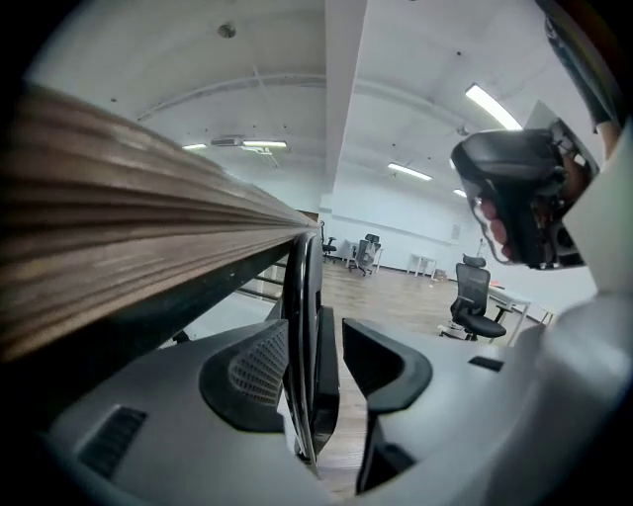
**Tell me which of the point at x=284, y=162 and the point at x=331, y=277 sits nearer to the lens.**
The point at x=331, y=277

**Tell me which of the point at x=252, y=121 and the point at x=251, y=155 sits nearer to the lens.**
The point at x=252, y=121

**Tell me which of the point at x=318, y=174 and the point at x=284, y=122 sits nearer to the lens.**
The point at x=284, y=122

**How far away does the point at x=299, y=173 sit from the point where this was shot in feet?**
15.0 feet

